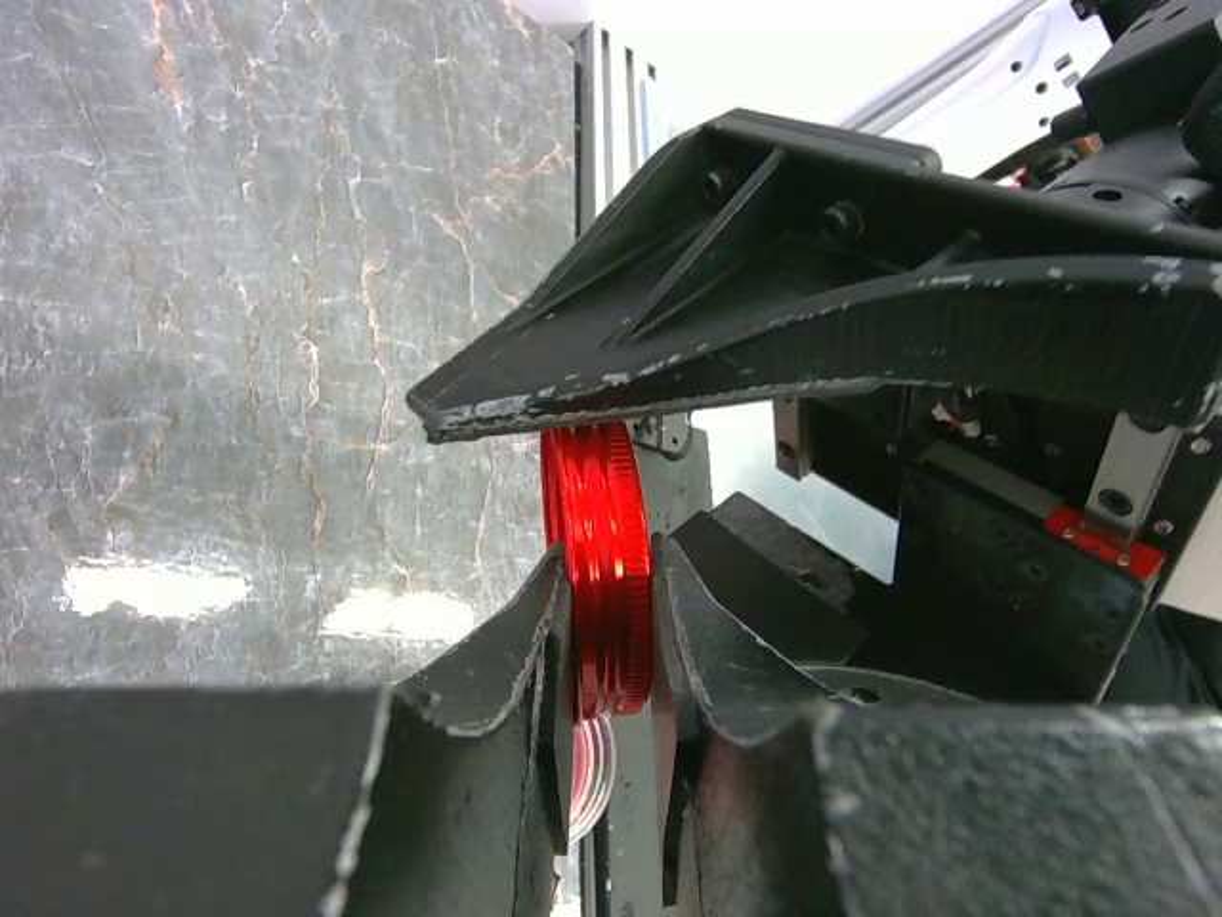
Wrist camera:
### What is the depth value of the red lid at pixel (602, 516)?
It's 11.9 centimetres away.

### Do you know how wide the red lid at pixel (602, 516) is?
Looks like 1.3 centimetres.

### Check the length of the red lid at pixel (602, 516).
My estimate is 5.0 centimetres.

